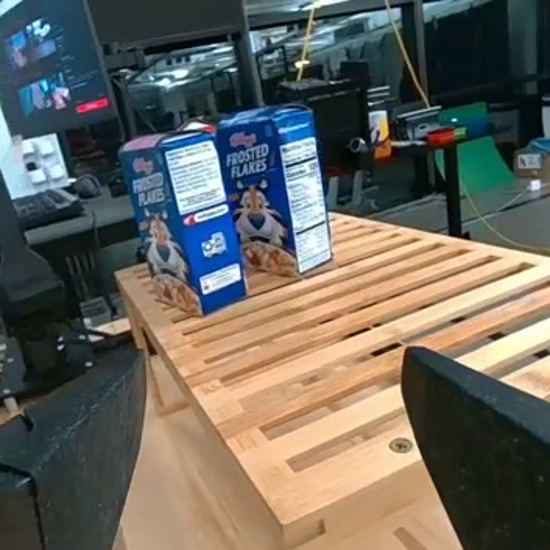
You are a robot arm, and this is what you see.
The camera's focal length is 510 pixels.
<question>How much length does the blue cereal box near column 172, row 173 have? I need it in millimetres.</question>
<answer>It measures roughly 126 millimeters.</answer>
<question>Let me know the depth of the blue cereal box near column 172, row 173. I need it in millimetres.</question>
<answer>About 341 millimeters from the camera.</answer>
